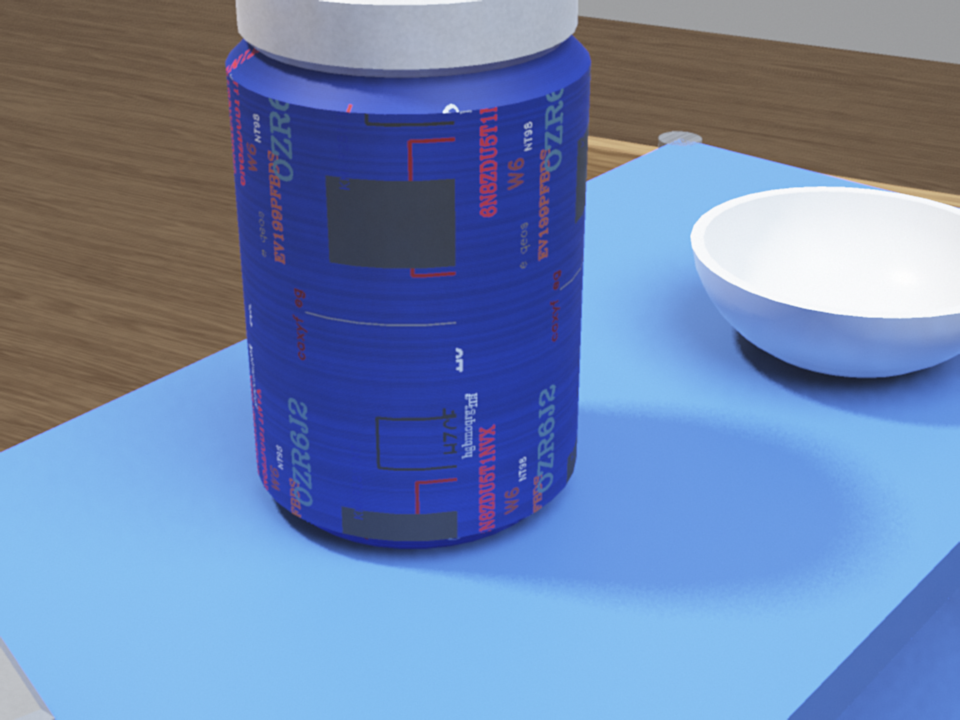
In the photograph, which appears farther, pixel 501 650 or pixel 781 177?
pixel 781 177

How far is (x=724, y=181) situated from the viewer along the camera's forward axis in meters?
0.49

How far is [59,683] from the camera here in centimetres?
26.8

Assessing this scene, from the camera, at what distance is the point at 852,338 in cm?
34.4

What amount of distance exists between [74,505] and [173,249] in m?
3.20

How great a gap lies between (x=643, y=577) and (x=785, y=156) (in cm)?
383.5

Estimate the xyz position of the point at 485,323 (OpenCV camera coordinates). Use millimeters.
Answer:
(1, -7, 279)

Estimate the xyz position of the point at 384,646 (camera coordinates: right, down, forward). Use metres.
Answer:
(-0.018, 0.053, 0.278)

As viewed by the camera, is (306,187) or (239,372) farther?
(239,372)

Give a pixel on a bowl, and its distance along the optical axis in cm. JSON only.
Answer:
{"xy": [836, 270], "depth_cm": 40.8}

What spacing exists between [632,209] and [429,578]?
203 mm

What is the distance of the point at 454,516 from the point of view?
0.971 feet

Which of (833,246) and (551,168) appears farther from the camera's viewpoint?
(833,246)

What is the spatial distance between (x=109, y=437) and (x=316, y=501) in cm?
7.0

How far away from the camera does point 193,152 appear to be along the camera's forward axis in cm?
402.9

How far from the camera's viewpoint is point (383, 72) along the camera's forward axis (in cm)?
25.8

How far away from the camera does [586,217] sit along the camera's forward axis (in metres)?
0.46

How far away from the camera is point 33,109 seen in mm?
4351
